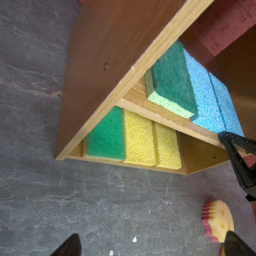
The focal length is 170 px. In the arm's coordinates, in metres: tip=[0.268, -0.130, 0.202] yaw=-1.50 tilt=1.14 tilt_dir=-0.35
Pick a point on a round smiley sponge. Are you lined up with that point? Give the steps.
Round smiley sponge: pixel (218, 221)
Where the gripper would land if it went straight down: (52, 246)
Offset right in the picture ~ 0.375 m
Offset up in the picture ~ 0.055 m
Picture right, in the arm's axes = (cos(yaw), sin(yaw)) = (cos(-1.50), sin(-1.50)) = (0.071, -0.997)
Picture up, in the arm's axes = (-sin(yaw), cos(yaw)) = (0.997, 0.071)
Move = offset right * picture right + offset up * picture up = 0.375 * (0.071, -0.997) + 0.055 * (0.997, 0.071) = (0.081, -0.370) m
New position = tip + move = (0.268, -0.130) + (0.081, -0.370) = (0.349, -0.500) m
Length of the move = sqrt(0.081**2 + (-0.370)**2) = 0.379 m
Lined up (within 0.02 m)? 0.379 >= 0.02, so no
